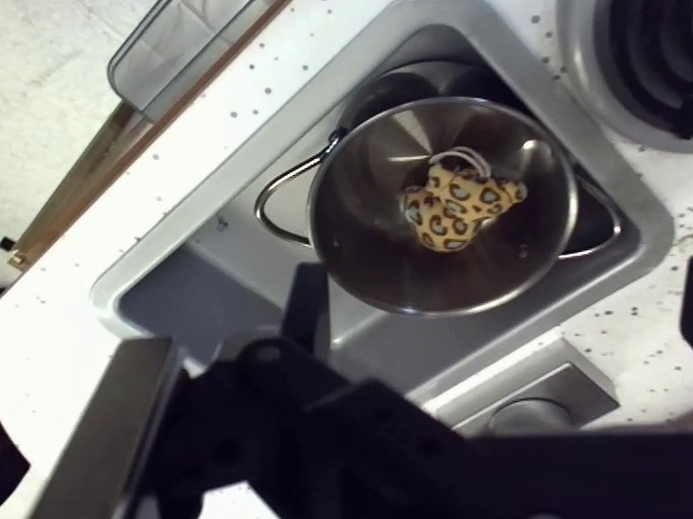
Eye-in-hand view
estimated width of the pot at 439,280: 12.4 cm
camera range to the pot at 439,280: 33.8 cm
